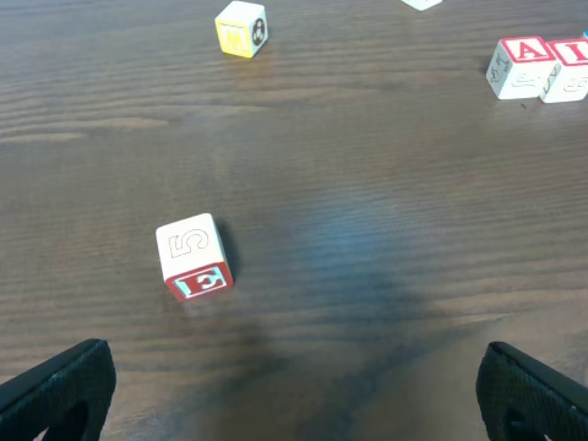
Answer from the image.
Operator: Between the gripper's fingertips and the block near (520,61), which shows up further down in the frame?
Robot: In the frame, the gripper's fingertips appear further down.
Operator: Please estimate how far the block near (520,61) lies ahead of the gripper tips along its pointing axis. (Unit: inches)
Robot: The block near (520,61): 8.4 inches.
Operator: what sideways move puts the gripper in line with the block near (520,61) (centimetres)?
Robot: Looks like 15.3 centimetres to the right.
